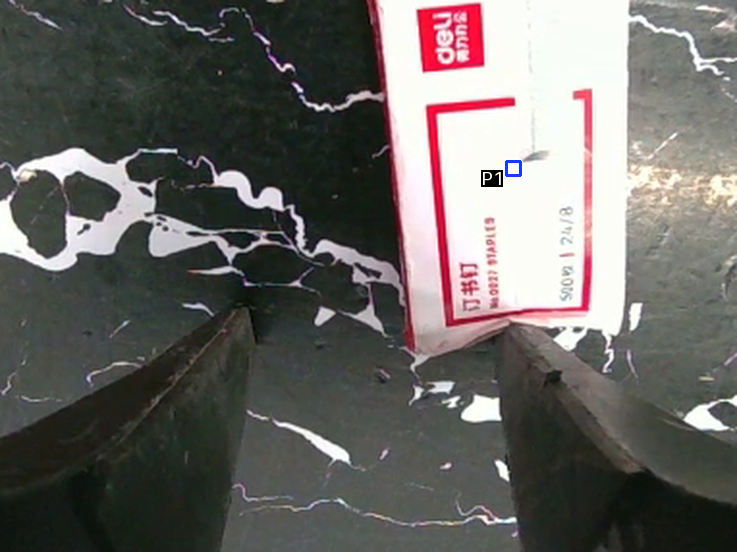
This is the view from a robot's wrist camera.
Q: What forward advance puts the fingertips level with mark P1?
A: Approx. 0.7 cm.
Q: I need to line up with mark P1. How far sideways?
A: Roughly 2.4 cm right for mark P1.
